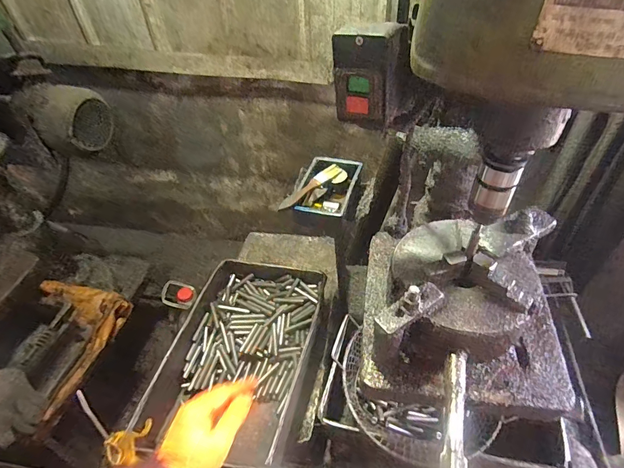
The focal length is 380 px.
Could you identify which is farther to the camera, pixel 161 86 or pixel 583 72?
pixel 161 86

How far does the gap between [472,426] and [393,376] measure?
0.34m

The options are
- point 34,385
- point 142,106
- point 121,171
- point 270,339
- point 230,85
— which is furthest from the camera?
point 121,171

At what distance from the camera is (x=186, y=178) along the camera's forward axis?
1846mm

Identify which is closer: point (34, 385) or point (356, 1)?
point (34, 385)

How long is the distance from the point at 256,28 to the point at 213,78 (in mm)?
265

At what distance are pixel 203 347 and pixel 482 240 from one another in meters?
0.67

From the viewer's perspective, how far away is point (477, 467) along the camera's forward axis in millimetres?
832

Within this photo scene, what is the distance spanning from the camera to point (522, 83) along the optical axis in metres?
0.23

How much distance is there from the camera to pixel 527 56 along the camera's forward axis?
22.3 centimetres

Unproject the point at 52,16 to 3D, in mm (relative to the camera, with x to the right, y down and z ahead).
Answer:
(-907, -765, 1422)

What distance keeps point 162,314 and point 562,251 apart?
155.6 centimetres

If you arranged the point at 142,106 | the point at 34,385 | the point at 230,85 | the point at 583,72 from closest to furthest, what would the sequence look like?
the point at 583,72
the point at 34,385
the point at 230,85
the point at 142,106

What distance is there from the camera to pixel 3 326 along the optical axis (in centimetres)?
109.9

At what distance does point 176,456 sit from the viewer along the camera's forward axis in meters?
0.46

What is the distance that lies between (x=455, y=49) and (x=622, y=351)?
1462 millimetres

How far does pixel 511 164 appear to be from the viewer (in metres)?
0.36

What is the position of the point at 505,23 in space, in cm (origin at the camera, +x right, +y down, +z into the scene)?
(11.6, -12.6, 21.8)

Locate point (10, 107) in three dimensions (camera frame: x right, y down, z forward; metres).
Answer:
(-0.735, -0.309, 0.998)

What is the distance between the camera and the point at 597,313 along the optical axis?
116.9 centimetres

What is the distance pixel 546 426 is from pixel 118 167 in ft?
6.40

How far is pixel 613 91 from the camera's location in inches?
8.81
